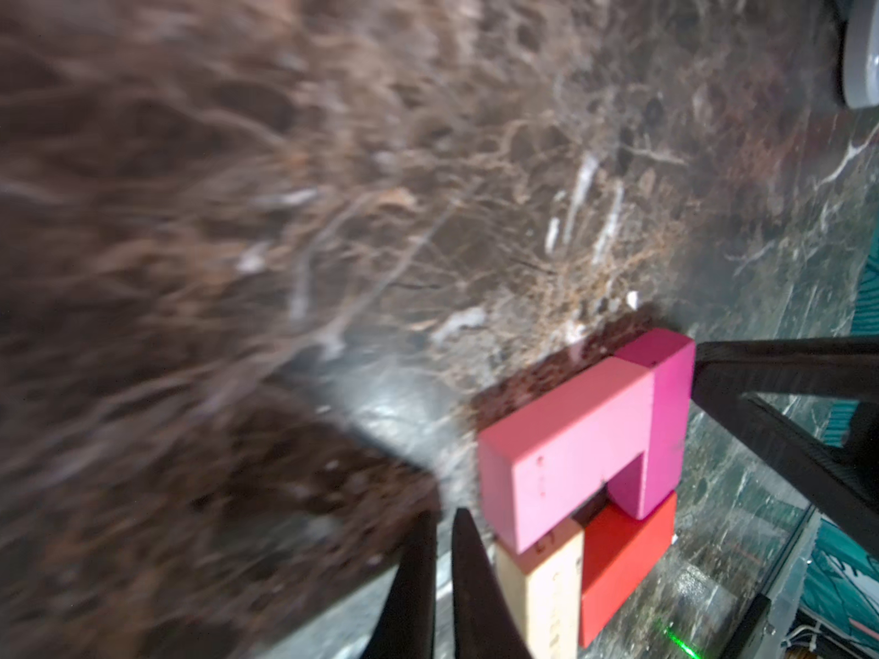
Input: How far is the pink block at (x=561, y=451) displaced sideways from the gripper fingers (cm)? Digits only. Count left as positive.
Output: -3.2
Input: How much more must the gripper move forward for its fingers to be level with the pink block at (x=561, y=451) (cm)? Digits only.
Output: 1.0
